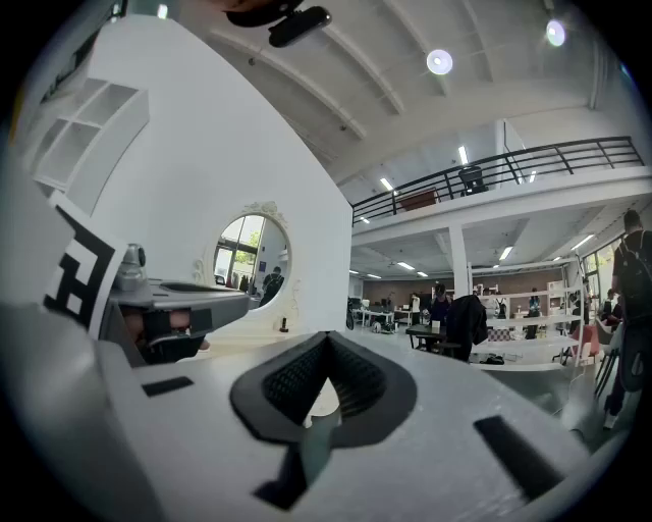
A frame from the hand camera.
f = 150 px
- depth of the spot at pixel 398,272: 19.1ft
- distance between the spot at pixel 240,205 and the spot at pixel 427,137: 15.2ft
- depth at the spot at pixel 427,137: 9.5ft
